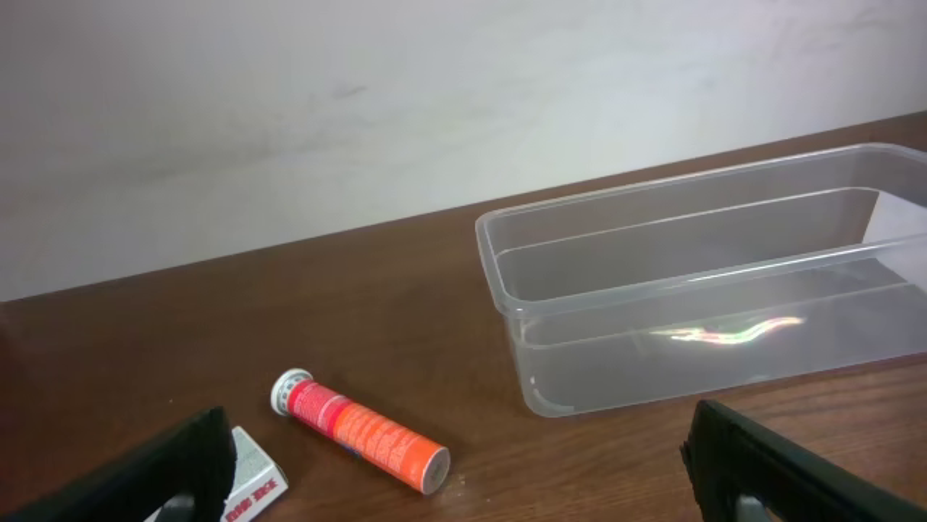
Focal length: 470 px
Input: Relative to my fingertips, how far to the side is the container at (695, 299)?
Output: Roughly 126 millimeters right.
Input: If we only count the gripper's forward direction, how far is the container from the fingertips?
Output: Looks like 151 millimeters.
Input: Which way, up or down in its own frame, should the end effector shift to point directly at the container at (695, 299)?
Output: It's down.
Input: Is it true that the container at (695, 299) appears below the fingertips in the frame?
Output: No.
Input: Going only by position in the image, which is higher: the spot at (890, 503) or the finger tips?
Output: The finger tips are higher in the image.
